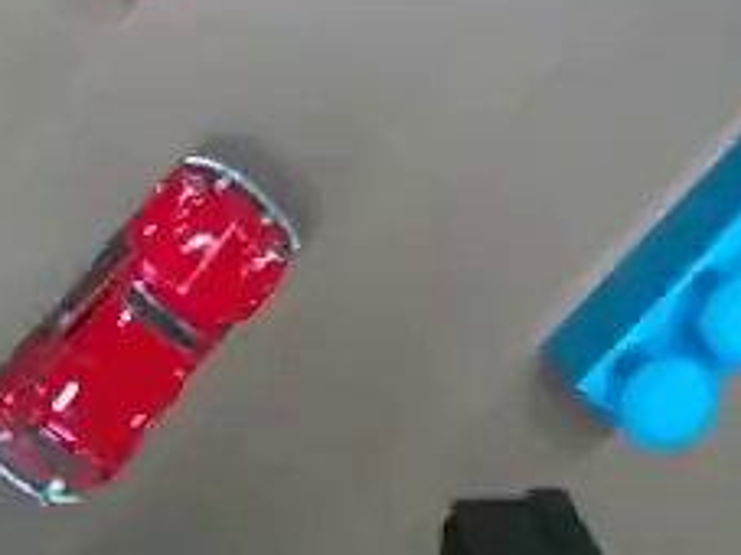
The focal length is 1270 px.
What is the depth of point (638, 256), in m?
0.386
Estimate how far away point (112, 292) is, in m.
0.356
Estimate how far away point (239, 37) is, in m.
0.378
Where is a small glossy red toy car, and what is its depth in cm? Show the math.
Pixel: (200, 253)
Opposite edges: (8, 482), (256, 188)
Span in pixels = √((256 - 8)² + (482 - 188)²) = 385 px
Physical span ≈ 11.9 cm
Distance from the camera = focal length × physical span / span in pixels = 1270 × 11.9 / 385 = 39.3 cm
